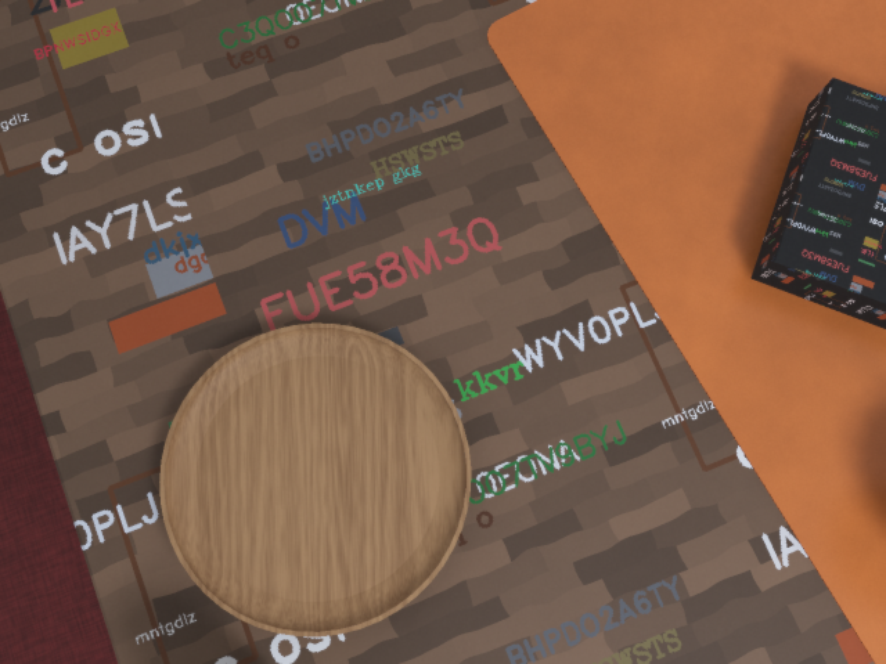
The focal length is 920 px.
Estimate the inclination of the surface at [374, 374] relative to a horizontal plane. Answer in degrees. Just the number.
2
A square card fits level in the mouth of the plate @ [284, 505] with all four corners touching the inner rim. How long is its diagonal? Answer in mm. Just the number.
152
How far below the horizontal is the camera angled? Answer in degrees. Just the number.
78
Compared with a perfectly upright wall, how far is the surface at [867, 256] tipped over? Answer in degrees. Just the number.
90
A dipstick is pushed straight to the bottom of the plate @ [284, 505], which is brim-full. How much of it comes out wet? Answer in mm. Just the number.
9
